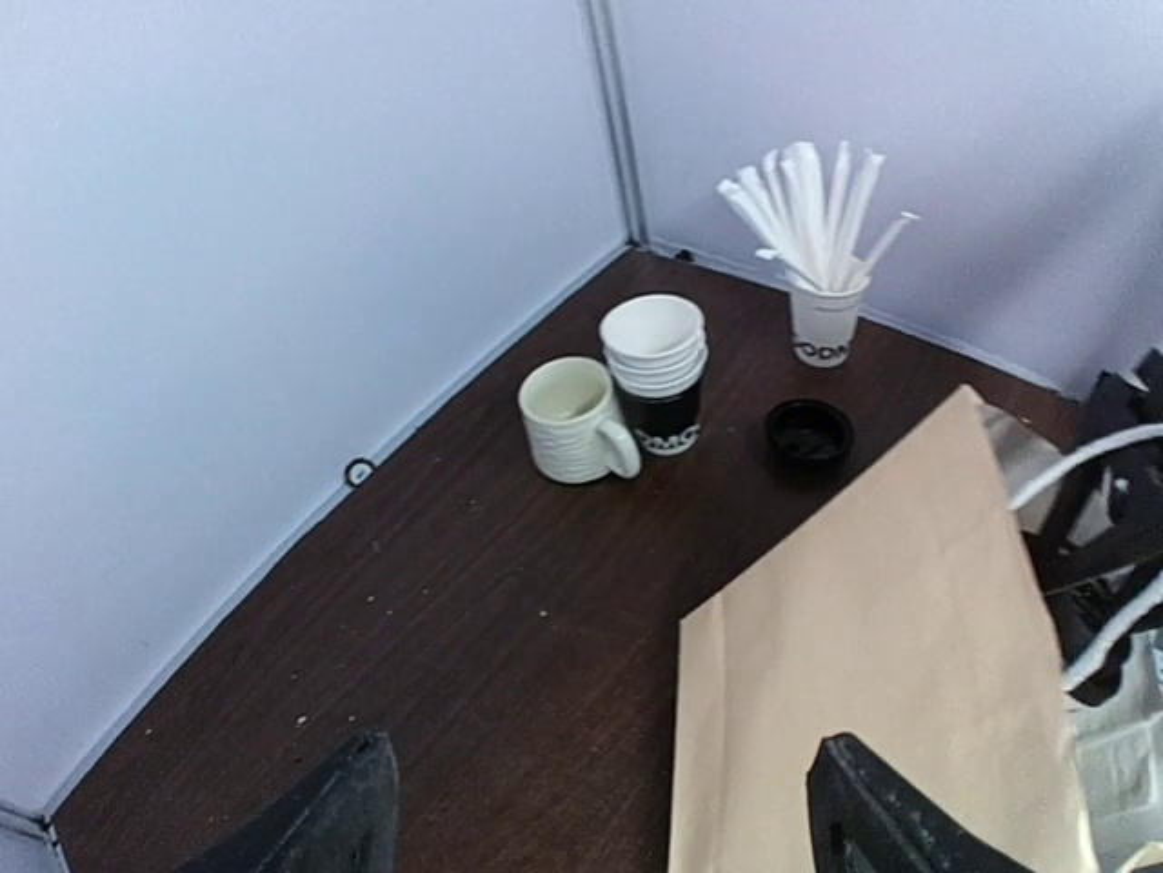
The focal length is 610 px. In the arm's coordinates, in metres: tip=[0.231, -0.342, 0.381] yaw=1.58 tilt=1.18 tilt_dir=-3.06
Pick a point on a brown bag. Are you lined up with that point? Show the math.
Brown bag: at (862, 641)
Spot straight below the gripper: below the image
Error right in the image ~ 0.095 m
Error up in the image ~ 0.093 m
Image right, in the arm's axes = (cos(yaw), sin(yaw)) = (cos(1.58), sin(1.58)) = (-0.009, 1.000)
Image up, in the arm's axes = (-sin(yaw), cos(yaw)) = (-1.000, -0.009)
Move = error right * image right + error up * image up = 0.095 * (-0.009, 1.000) + 0.093 * (-1.000, -0.009) = (-0.094, 0.094) m
New position = tip + move = (0.231, -0.342) + (-0.094, 0.094) = (0.137, -0.248) m
Distance to move = sqrt((-0.094)**2 + 0.094**2) = 0.133 m
Lined up (within 0.02 m)? 0.133 >= 0.02, so no
